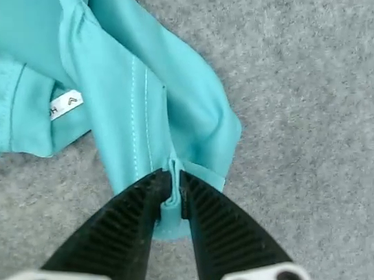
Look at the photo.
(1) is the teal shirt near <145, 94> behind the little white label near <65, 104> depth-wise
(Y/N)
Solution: N
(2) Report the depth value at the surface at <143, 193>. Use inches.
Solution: About 5 in
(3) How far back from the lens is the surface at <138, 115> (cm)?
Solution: About 16 cm
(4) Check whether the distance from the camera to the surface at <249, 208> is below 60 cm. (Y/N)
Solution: Y
